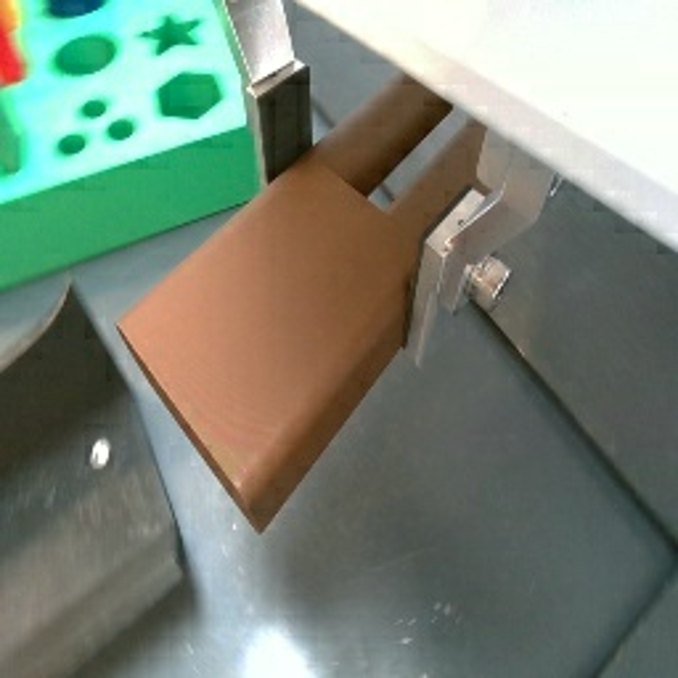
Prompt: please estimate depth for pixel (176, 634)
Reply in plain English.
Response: The depth of pixel (176, 634) is 19.0 cm.

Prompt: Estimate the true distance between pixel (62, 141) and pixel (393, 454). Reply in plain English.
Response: Between pixel (62, 141) and pixel (393, 454), the distance is 26.7 cm.

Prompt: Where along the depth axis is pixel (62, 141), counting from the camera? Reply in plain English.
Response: From where the picture was taken, pixel (62, 141) is about 27.7 cm away.

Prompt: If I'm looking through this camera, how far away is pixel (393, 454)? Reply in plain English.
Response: Along the camera's viewing axis, pixel (393, 454) is 23.0 cm out.

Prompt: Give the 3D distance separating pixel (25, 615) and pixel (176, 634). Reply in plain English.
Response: From pixel (25, 615) to pixel (176, 634) it is 6.8 cm.

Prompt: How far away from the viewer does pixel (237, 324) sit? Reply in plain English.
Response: The scene depth at pixel (237, 324) is 11.8 cm.

